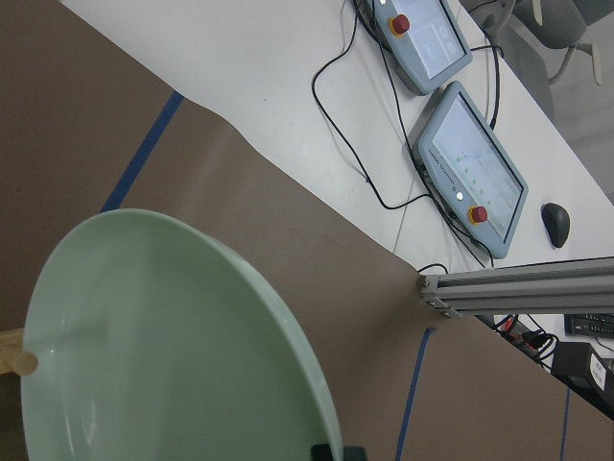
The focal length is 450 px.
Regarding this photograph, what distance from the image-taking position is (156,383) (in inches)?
9.13

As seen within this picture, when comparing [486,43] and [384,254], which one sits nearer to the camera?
[384,254]

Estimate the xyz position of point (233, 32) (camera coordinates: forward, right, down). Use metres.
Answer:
(0.584, -0.096, -0.263)

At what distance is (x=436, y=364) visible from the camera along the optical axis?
57.1cm

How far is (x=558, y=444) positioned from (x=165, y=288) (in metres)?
0.77

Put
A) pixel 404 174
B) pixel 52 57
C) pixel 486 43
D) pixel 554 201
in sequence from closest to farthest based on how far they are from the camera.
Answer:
1. pixel 52 57
2. pixel 404 174
3. pixel 486 43
4. pixel 554 201

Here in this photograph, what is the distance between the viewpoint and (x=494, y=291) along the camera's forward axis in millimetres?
487

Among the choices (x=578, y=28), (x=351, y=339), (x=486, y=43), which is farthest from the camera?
(x=578, y=28)

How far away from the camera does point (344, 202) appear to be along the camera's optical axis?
2.172ft

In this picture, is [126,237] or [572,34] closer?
[126,237]

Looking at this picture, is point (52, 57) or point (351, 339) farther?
point (351, 339)

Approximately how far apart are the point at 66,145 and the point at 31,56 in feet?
0.24

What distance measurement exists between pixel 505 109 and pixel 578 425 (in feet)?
2.18

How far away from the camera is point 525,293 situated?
18.32 inches

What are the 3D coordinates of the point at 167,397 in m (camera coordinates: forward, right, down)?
(0.228, -0.072, 0.084)

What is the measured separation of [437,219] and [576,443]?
0.45 m

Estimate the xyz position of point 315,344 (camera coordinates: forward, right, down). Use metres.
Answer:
(0.461, 0.008, 0.116)

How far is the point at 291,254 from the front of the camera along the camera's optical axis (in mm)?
459

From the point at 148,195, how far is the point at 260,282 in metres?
0.22

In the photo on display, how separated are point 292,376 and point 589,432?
85.3cm

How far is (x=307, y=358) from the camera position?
0.18 meters

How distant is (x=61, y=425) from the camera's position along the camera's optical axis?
0.25 meters

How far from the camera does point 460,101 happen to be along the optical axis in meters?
0.85
